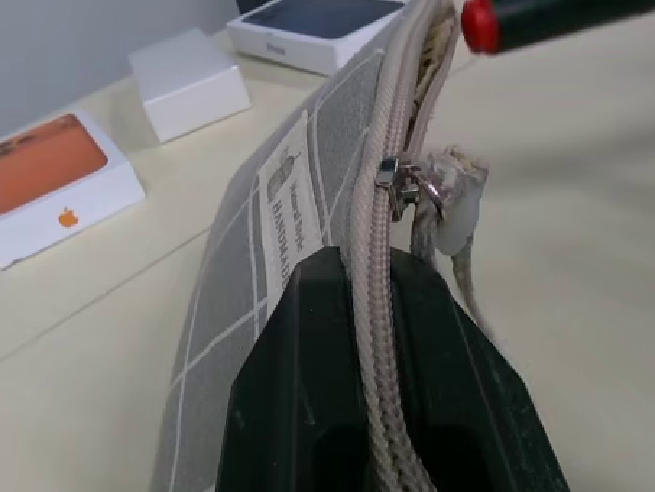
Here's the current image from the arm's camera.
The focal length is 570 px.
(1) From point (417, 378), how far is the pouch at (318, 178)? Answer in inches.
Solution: 2.9
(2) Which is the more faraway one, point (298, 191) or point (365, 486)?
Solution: point (298, 191)
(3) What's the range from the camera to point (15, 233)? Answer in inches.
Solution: 12.2
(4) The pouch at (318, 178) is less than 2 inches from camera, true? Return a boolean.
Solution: false
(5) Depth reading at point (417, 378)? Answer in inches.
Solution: 2.5
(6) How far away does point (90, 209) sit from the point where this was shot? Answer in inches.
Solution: 12.9
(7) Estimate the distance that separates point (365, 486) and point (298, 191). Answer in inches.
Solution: 3.4
